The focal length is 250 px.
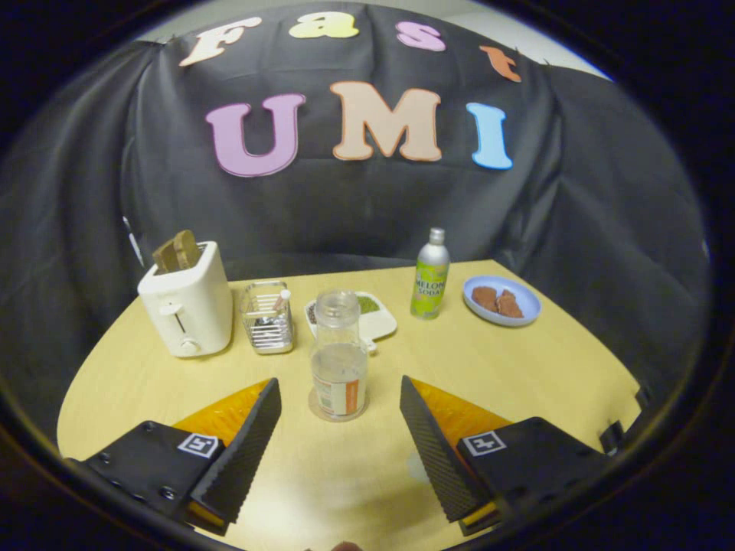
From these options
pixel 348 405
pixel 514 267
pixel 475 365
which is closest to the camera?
pixel 348 405

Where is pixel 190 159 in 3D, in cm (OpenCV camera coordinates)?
(-50.3, -39.8, 51.7)

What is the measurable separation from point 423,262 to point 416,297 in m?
0.083

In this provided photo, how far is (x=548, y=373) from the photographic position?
1.020ft

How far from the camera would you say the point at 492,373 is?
333 millimetres

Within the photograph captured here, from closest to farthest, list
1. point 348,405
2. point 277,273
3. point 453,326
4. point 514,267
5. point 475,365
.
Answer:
point 348,405, point 475,365, point 453,326, point 277,273, point 514,267

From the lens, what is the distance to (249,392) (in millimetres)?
108

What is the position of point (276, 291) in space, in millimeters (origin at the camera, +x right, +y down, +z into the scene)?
(-150, 29, 395)

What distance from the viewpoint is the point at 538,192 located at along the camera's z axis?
0.790 metres

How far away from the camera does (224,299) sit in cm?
40.1

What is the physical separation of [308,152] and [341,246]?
0.342 meters

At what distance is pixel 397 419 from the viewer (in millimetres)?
263

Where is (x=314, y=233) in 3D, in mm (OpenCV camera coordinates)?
(-157, -144, 728)

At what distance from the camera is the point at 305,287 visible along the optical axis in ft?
1.920

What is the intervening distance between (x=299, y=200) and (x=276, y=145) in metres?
0.203

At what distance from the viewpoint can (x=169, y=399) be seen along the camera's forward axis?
0.233m

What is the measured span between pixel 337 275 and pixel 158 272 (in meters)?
0.431

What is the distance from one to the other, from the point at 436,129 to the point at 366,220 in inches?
16.59

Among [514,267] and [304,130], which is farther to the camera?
[514,267]

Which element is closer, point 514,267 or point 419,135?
point 419,135

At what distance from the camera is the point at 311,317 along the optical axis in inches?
17.39

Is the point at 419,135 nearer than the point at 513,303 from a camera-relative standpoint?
No

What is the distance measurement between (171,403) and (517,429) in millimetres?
398
